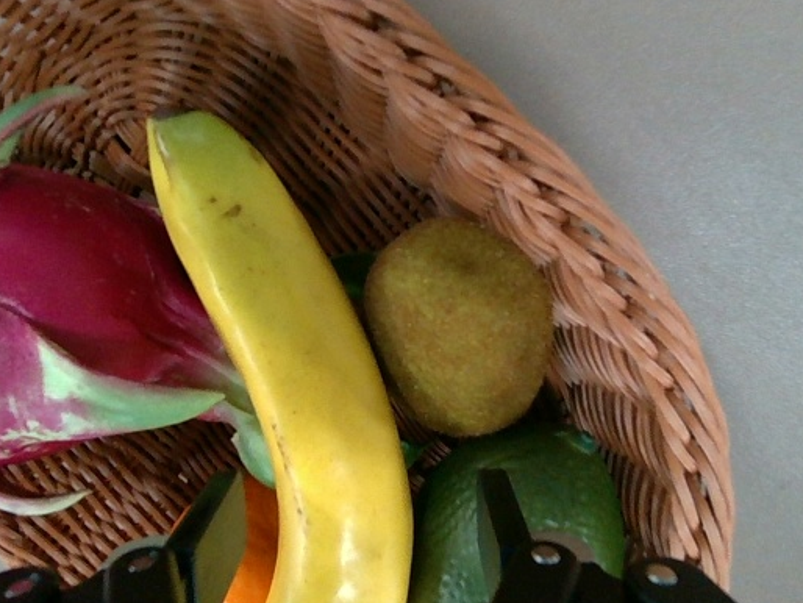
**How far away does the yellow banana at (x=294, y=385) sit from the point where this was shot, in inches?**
6.1 inches

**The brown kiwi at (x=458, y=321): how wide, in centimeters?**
5.1 centimeters

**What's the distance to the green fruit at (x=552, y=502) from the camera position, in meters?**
0.161 meters

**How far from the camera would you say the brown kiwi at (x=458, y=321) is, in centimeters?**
15.6 centimeters

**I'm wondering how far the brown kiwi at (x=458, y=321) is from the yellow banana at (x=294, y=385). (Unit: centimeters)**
4.5 centimeters

